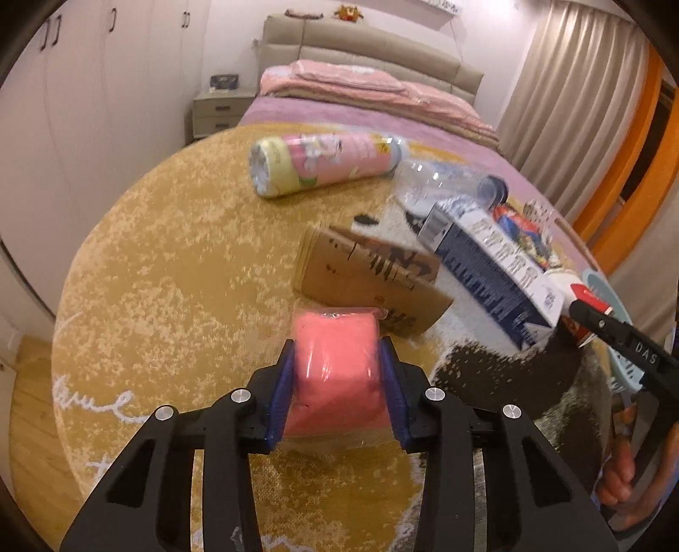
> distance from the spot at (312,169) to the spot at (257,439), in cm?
~19.2 cm
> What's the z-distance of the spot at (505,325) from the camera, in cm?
It's about 16.9 cm away.
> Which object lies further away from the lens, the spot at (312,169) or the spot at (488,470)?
The spot at (312,169) is more distant.
